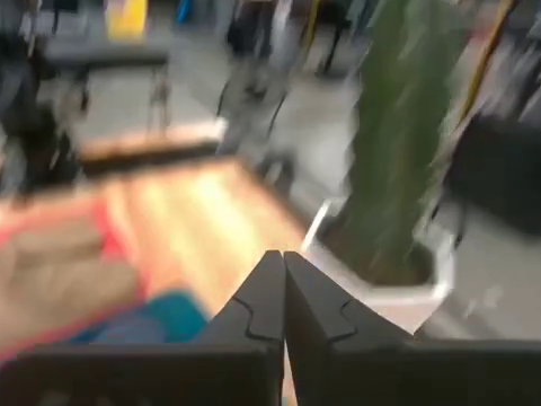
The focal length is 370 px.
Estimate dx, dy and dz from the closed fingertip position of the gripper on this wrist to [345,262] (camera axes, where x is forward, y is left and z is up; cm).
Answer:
(23.4, -6.5, -3.6)

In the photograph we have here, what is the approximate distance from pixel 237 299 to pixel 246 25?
171.93 inches

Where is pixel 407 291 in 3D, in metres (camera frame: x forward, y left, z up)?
(0.326, -0.120, -0.078)

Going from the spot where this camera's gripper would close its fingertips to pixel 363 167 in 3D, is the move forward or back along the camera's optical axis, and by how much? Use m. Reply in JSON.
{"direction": "forward", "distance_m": 0.185}

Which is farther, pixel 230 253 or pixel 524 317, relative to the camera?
pixel 524 317

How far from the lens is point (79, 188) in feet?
2.043

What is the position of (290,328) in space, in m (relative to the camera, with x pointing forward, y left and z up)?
(0.086, -0.005, -0.030)

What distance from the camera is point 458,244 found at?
2029mm

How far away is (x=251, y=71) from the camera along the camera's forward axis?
3.030 metres

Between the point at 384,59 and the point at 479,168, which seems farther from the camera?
the point at 479,168

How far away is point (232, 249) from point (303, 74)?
4.189m

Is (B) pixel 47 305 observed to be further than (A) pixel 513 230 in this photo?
No

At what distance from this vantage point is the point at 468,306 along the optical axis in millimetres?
1650

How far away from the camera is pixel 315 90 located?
4190mm

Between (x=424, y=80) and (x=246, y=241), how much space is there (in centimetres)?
36.7

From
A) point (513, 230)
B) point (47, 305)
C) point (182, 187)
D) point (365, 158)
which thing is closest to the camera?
point (365, 158)

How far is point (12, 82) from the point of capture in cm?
39.3

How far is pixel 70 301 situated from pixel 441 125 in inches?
13.88

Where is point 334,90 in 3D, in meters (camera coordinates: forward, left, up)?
(4.283, -0.731, 1.301)

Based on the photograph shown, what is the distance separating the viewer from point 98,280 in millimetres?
357

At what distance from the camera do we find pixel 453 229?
2.135 m

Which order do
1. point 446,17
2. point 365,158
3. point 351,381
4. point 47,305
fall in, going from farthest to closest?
1. point 47,305
2. point 365,158
3. point 446,17
4. point 351,381

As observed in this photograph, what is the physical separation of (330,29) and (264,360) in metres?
4.733

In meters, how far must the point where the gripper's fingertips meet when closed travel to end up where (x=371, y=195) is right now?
0.205

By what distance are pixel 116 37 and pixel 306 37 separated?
11.903ft

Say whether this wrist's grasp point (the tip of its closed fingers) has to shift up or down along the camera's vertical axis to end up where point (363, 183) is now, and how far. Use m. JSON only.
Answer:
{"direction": "up", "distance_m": 0.035}

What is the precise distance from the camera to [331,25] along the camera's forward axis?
13.911 ft
